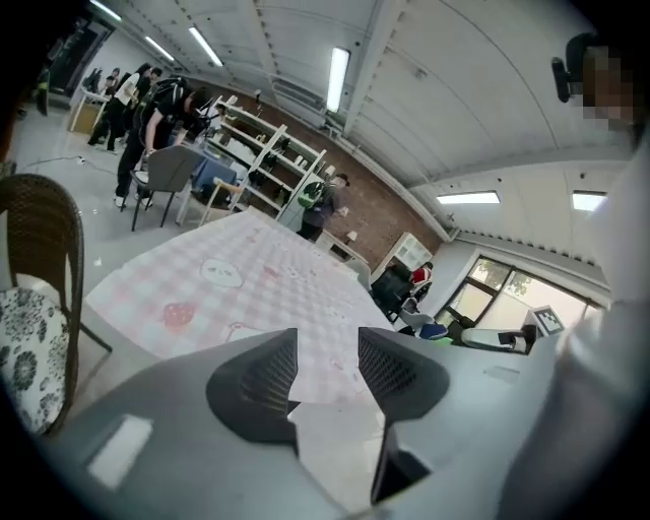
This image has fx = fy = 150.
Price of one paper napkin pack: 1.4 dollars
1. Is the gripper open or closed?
The gripper is open, with a gap between its two jaws.
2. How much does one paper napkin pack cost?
One paper napkin pack costs 1.4 dollars.
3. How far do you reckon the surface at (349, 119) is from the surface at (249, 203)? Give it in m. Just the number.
2.64
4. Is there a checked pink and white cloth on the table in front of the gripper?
Yes, a pink and white checked cloth covers the table.
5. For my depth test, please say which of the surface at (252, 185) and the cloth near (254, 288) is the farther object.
surface at (252, 185)
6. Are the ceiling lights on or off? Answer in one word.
On
